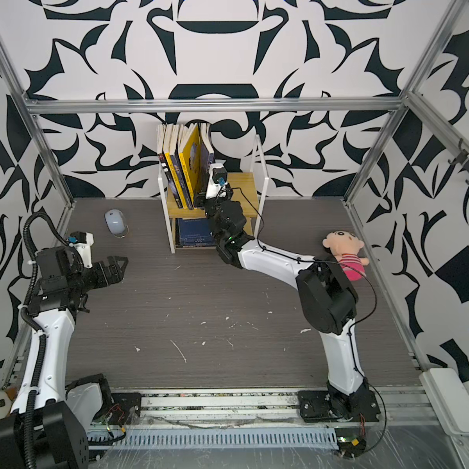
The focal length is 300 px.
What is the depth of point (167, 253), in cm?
106.6
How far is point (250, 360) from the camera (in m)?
0.84
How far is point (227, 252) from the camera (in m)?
0.72
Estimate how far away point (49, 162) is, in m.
1.10
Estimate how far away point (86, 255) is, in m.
0.72
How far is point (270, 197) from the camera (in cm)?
128.2
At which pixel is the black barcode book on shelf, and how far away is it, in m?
(163, 159), 0.783 m
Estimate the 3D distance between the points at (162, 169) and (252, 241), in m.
0.31
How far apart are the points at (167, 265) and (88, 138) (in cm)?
53.8
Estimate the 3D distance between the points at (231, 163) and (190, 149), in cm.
36.3
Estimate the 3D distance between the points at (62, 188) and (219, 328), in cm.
83.1
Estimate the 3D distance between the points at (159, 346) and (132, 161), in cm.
68.7
